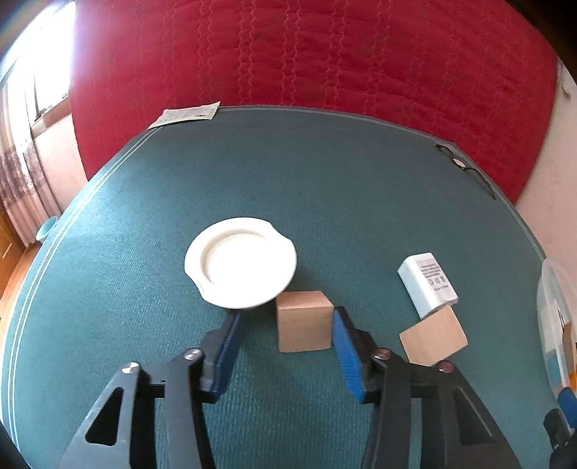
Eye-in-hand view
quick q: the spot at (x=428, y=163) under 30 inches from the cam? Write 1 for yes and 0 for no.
1
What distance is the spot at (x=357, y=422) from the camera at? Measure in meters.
0.092 meters
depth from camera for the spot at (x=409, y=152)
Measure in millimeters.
323 millimeters
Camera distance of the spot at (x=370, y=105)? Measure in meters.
0.425 meters
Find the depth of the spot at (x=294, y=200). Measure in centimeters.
20.4 centimeters
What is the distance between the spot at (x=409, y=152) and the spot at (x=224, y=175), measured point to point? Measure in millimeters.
313 millimeters
